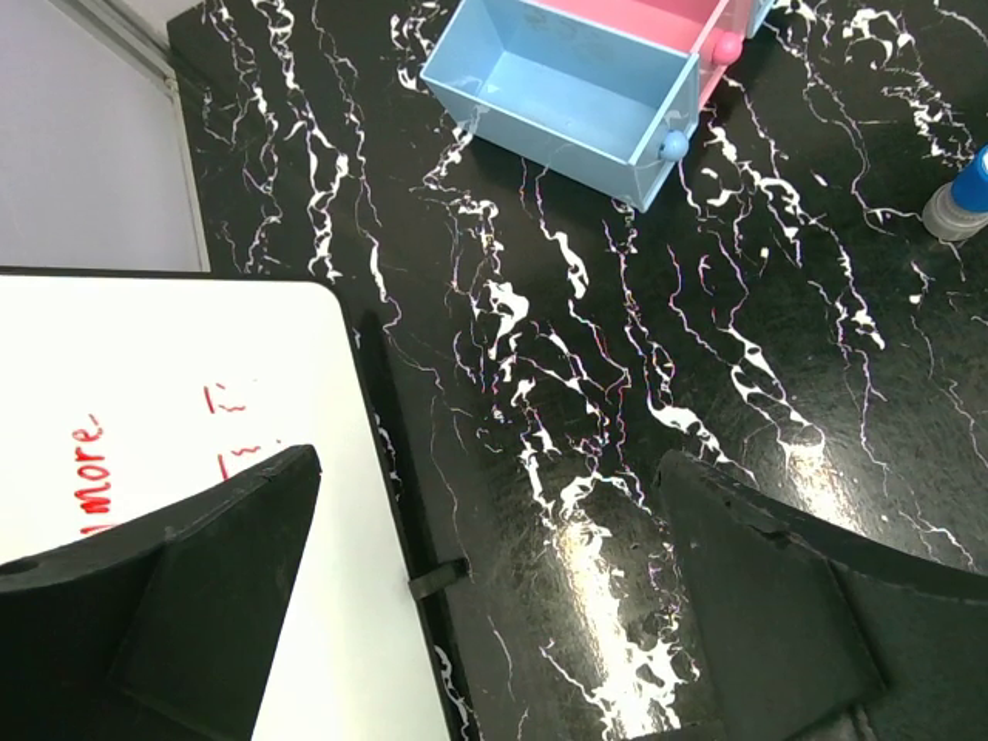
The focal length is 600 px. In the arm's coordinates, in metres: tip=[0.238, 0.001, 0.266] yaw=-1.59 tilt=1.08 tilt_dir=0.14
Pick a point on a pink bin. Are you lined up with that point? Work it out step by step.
Pink bin: at (707, 30)
Spot straight below the gripper: (602, 480)
Error right in the picture ≈ 0.075 m
Error up in the picture ≈ 0.257 m
Picture right, in the arm's axes = (cos(yaw), sin(yaw)) = (cos(-1.59), sin(-1.59)) = (-0.019, -1.000)
Picture up, in the arm's axes = (-sin(yaw), cos(yaw)) = (1.000, -0.019)
Move = error right × picture right + error up × picture up = 0.075 × (-0.019, -1.000) + 0.257 × (1.000, -0.019) = (0.256, -0.080) m
New position = tip + move = (0.238, 0.001) + (0.256, -0.080) = (0.494, -0.079) m
Distance to move = √(0.256² + (-0.080)²) = 0.268 m
Lined up (within 0.02 m)? 0.268 ≥ 0.02, so no
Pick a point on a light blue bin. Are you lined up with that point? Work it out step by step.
Light blue bin: at (592, 101)
Spot straight below the gripper: (602, 480)
Error right in the picture ≈ -0.001 m
Error up in the picture ≈ 0.273 m
Picture right, in the arm's axes = (cos(yaw), sin(yaw)) = (cos(-1.59), sin(-1.59)) = (-0.019, -1.000)
Picture up, in the arm's axes = (-sin(yaw), cos(yaw)) = (1.000, -0.019)
Move = error right × picture right + error up × picture up = -0.001 × (-0.019, -1.000) + 0.273 × (1.000, -0.019) = (0.273, -0.004) m
New position = tip + move = (0.238, 0.001) + (0.273, -0.004) = (0.511, -0.003) m
Distance to move = √(0.273² + (-0.004)²) = 0.273 m
Lined up (within 0.02 m)? 0.273 ≥ 0.02, so no
